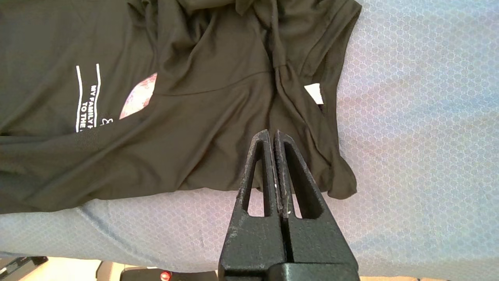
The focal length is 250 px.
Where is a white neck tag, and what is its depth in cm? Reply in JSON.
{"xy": [313, 93], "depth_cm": 27.4}
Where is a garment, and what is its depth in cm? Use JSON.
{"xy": [195, 137], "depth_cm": 29.0}
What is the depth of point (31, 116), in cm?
32.1
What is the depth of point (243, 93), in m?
0.279
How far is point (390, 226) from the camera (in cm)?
27.8
